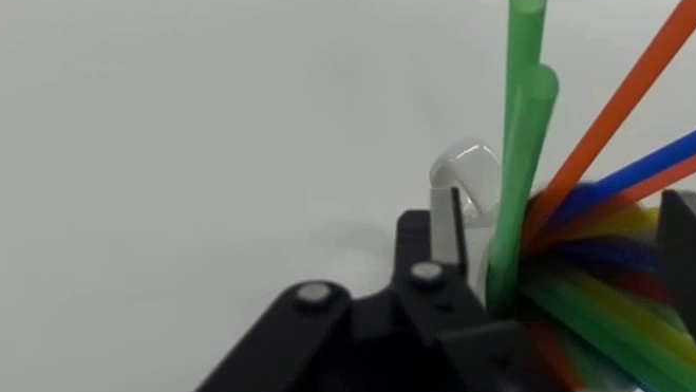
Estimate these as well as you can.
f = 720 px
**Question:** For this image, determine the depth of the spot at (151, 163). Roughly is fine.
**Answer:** 14 inches.

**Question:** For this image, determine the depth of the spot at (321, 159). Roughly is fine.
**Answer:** 14 inches.

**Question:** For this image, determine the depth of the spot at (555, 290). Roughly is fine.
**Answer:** 11 inches.

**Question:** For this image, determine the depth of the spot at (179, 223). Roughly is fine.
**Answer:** 14 inches.

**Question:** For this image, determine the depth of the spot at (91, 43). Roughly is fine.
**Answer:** 13 inches.

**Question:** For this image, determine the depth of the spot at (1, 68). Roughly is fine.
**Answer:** 13 inches.

